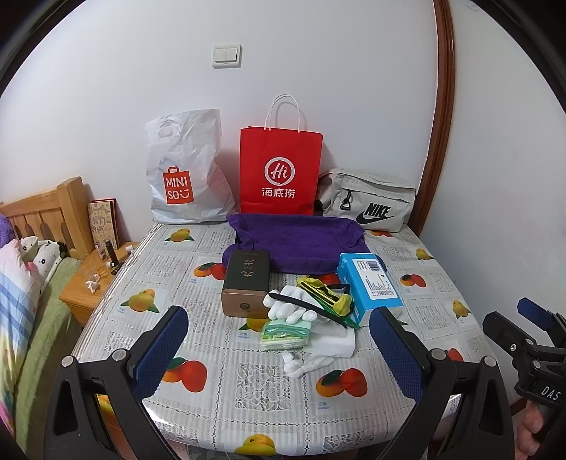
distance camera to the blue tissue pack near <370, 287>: 378 millimeters
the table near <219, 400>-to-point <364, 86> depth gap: 306 millimeters
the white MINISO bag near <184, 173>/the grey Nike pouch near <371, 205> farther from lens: The grey Nike pouch
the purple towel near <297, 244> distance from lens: 569 millimeters
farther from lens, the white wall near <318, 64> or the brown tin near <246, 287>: The white wall
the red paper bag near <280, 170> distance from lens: 589 millimeters
